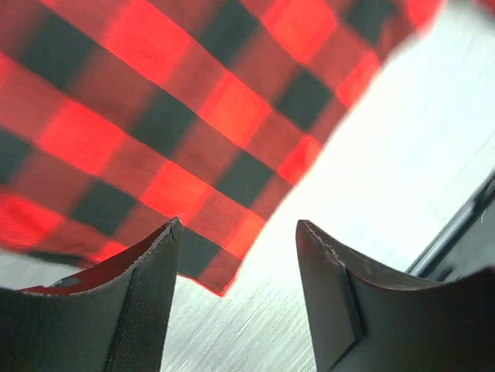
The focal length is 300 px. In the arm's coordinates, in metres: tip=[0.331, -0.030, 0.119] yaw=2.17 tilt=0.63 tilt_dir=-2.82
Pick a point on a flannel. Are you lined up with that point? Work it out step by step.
Flannel: pixel (150, 111)
Spot straight below the gripper: (217, 176)
Offset right in the picture ≈ -0.047 m
Offset up in the picture ≈ 0.052 m
Picture right, in the arm's axes = (cos(yaw), sin(yaw)) = (cos(2.17), sin(2.17)) = (-0.564, 0.826)
Picture up, in the arm's axes = (-sin(yaw), cos(yaw)) = (-0.826, -0.564)
Move = offset right × picture right + offset up × picture up = -0.047 × (-0.564, 0.826) + 0.052 × (-0.826, -0.564) = (-0.016, -0.068) m
New position = tip + move = (0.331, -0.030) + (-0.016, -0.068) = (0.315, -0.098) m
Distance to move = √((-0.016)² + (-0.068)²) = 0.070 m
Lined up (within 0.02 m)? 0.070 ≥ 0.02, so no
